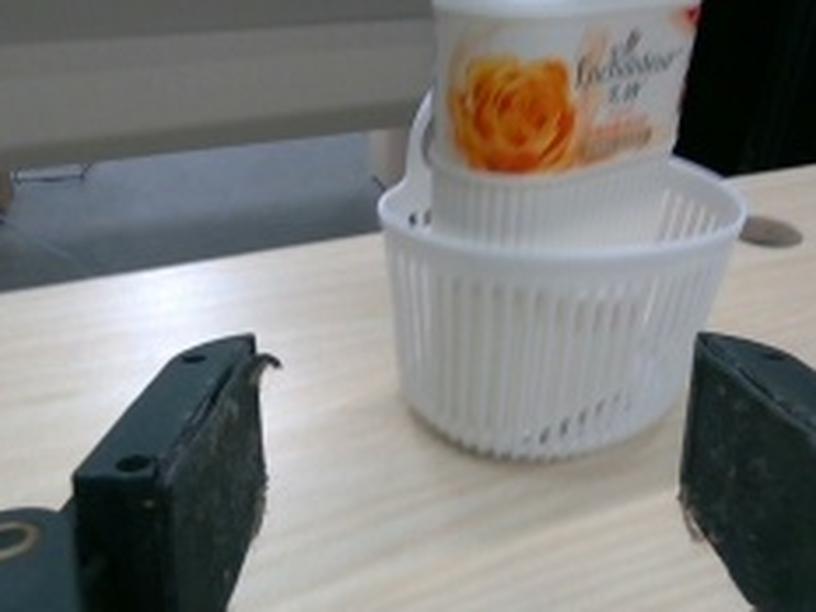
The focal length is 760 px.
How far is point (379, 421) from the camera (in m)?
0.33
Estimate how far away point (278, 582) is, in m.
0.26
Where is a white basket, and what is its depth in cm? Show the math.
Position in the image: (544, 330)
Edges: (390, 283), (703, 323)
Span in the image = √((703 − 390)² + (323 − 283)²) = 316 px
Real span ≈ 12.1 cm
Distance = focal length × real span ÷ span in the image = 760 × 12.1 ÷ 316 = 29.1 cm
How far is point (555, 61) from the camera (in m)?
0.23
